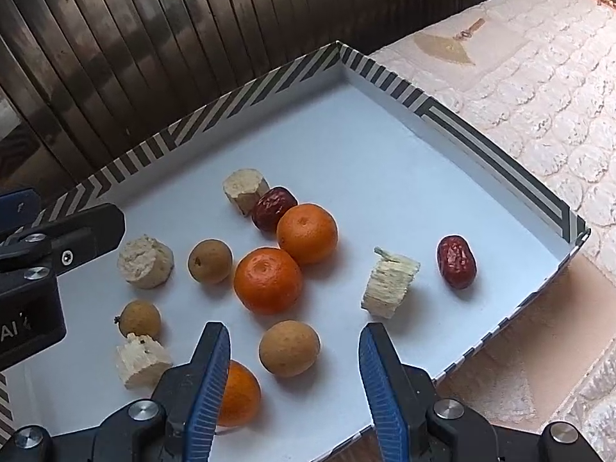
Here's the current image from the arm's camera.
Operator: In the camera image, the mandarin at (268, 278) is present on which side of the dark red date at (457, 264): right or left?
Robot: left
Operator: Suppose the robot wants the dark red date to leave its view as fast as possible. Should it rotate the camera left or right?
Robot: left
